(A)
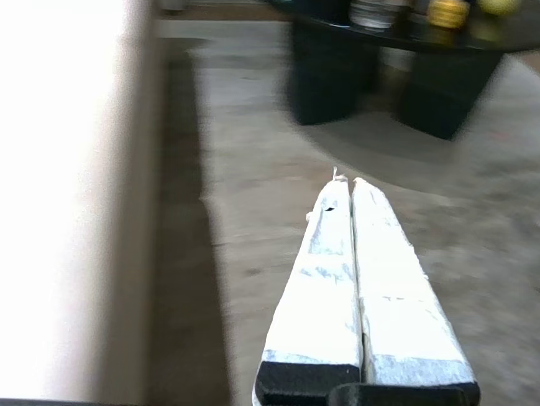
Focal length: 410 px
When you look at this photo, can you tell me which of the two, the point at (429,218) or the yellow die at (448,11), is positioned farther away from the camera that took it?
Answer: point at (429,218)
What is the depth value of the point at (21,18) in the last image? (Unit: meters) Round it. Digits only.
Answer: 0.80
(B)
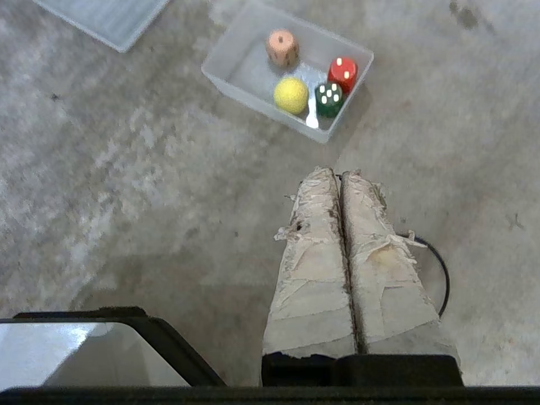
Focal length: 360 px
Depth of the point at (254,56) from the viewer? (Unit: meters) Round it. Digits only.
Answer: 0.74
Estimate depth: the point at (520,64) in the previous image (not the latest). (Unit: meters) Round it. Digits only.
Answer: 1.79
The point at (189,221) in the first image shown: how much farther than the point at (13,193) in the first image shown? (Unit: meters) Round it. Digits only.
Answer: 0.57
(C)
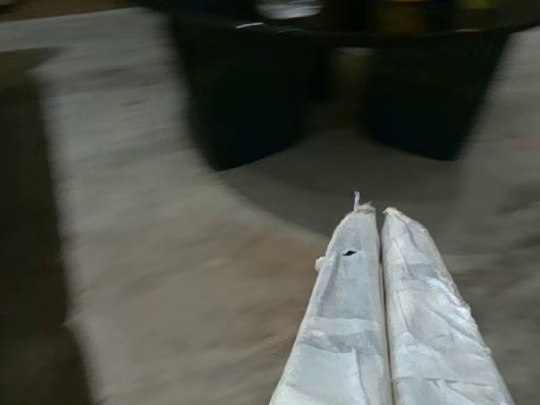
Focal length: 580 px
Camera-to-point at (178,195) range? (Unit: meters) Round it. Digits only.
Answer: 1.19
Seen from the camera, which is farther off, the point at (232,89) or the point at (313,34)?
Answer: point at (232,89)
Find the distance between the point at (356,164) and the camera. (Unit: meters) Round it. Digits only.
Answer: 1.26
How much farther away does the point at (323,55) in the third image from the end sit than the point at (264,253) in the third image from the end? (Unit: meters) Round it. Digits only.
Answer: 0.19
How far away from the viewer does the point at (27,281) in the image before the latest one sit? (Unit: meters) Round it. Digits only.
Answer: 0.70
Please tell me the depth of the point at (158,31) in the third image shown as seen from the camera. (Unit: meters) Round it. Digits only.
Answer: 1.78
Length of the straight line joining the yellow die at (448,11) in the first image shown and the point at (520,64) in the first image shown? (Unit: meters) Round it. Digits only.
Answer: 1.26
